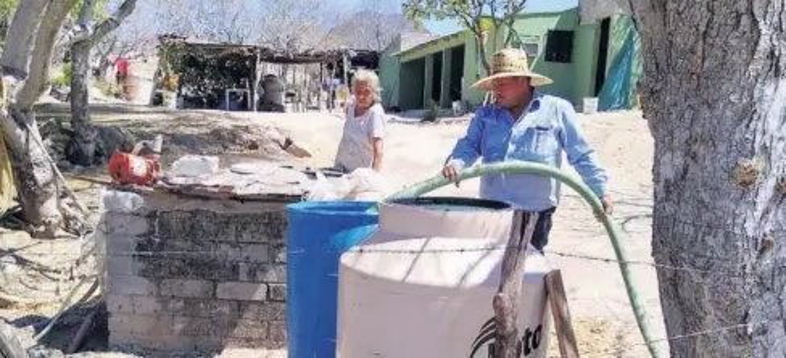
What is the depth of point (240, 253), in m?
4.92
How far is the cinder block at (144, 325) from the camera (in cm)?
504.7
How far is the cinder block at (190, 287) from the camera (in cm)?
499.6
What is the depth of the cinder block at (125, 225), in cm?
496.5
